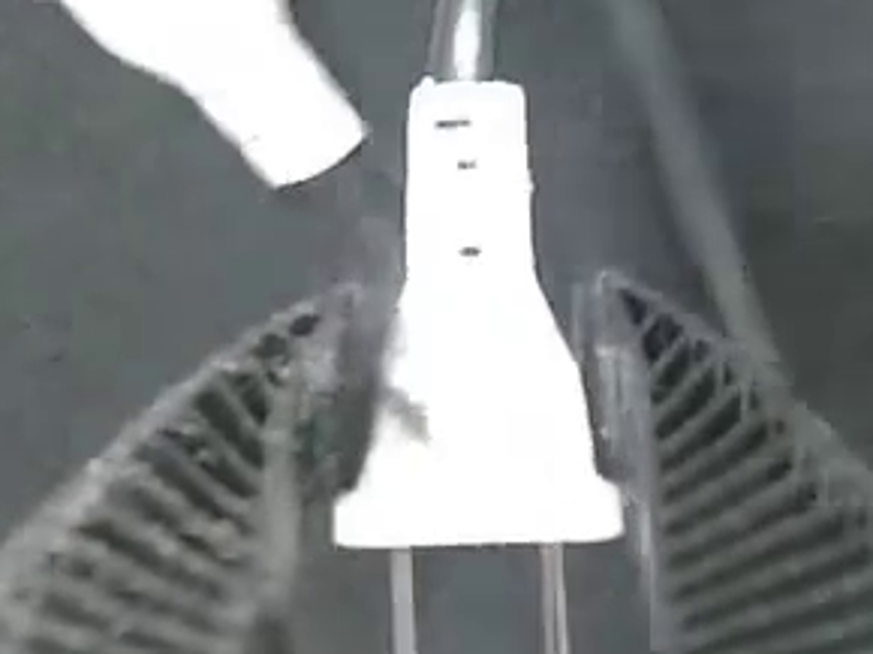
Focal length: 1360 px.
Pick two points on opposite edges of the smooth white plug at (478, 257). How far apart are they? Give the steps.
Physical size: about 4.3 cm
Edges: (478, 82), (478, 543)
Apparent size = 543 - 82 = 461 px
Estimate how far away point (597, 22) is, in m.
0.17
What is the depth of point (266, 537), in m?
0.10
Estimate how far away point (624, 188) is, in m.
0.17
